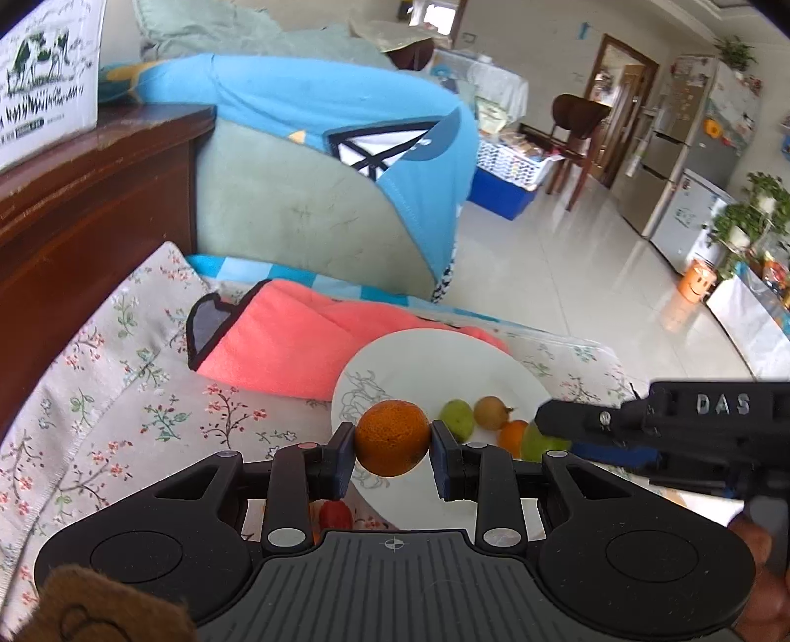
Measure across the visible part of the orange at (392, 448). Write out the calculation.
Real span ≈ 2.9 cm
Edges: (392, 399), (392, 477)
Span in the image = 477 - 399 = 78 px
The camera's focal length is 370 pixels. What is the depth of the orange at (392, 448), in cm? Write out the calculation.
Distance = focal length × real span / span in the image = 370 × 2.9 / 78 = 13.8 cm
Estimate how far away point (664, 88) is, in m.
2.489
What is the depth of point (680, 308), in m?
1.632
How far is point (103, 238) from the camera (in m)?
0.238
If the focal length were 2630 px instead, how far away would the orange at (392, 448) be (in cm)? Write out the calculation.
Distance = focal length × real span / span in the image = 2630 × 2.9 / 78 = 97.8 cm
